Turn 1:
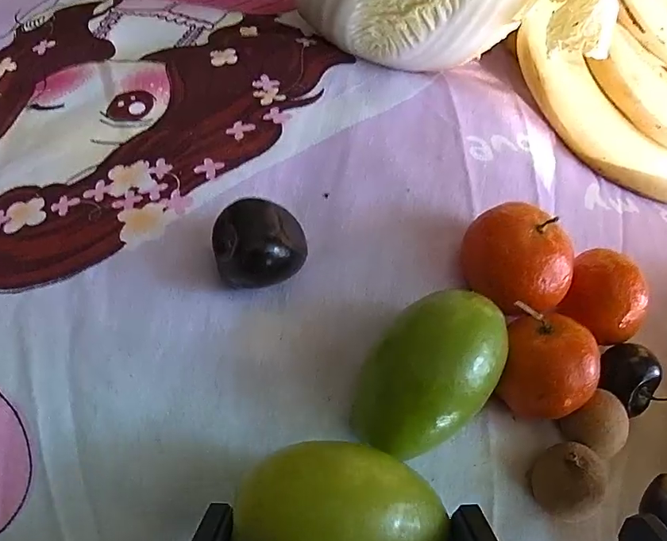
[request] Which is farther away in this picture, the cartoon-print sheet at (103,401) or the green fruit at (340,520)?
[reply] cartoon-print sheet
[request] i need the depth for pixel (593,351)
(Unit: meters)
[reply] 0.142
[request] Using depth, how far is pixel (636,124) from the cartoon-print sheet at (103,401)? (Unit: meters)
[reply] 0.275
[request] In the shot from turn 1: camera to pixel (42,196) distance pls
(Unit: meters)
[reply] 0.160
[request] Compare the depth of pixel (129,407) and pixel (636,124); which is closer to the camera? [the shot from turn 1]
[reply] pixel (129,407)
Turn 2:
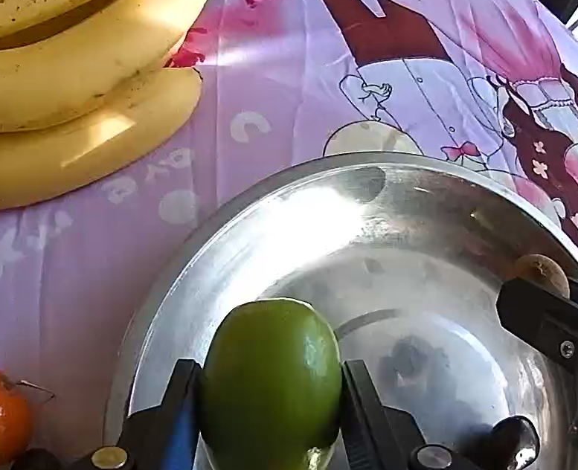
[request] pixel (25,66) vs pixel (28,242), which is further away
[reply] pixel (28,242)
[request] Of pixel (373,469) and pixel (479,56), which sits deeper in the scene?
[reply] pixel (479,56)
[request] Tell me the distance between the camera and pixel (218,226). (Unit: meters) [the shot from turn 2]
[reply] 0.162
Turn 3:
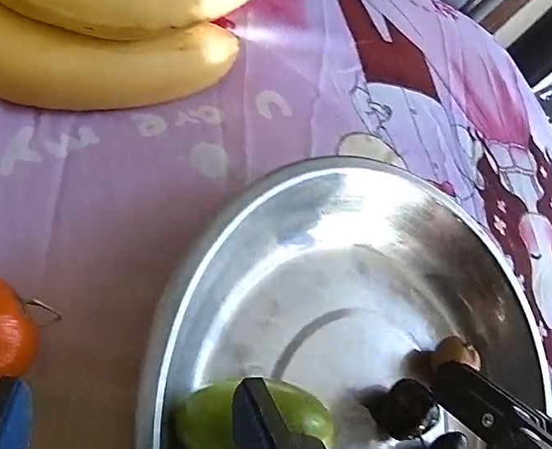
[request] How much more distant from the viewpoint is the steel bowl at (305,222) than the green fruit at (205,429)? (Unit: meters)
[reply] 0.069
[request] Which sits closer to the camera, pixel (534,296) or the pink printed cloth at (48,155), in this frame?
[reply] pink printed cloth at (48,155)
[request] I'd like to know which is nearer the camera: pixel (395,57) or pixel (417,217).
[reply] pixel (417,217)
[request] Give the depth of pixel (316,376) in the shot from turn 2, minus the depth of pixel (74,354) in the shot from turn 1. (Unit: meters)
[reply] -0.030
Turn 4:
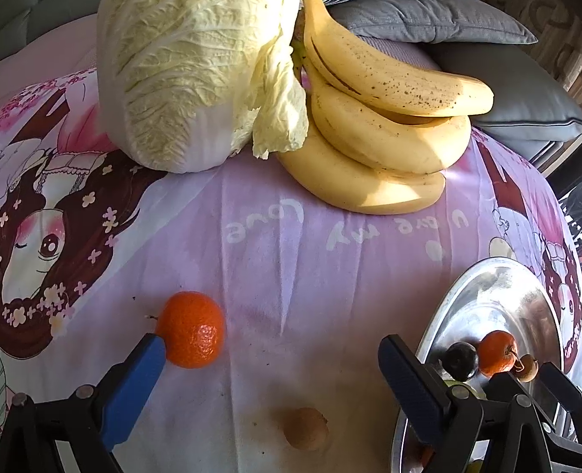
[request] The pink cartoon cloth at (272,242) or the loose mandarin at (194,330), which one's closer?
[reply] loose mandarin
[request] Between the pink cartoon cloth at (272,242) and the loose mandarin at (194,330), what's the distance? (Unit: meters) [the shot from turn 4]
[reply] 0.075
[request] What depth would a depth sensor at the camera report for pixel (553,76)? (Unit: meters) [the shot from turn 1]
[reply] 0.211
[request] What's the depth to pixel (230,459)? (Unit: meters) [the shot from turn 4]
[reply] 0.106
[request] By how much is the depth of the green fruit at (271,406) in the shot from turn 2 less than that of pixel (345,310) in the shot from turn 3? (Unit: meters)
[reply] 0.136
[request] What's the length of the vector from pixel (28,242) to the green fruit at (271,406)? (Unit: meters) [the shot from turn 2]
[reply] 0.142
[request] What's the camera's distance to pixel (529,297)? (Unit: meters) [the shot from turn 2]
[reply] 0.135
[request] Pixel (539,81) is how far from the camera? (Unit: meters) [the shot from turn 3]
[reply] 0.887
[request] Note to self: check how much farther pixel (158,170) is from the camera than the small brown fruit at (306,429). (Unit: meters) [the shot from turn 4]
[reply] 0.059
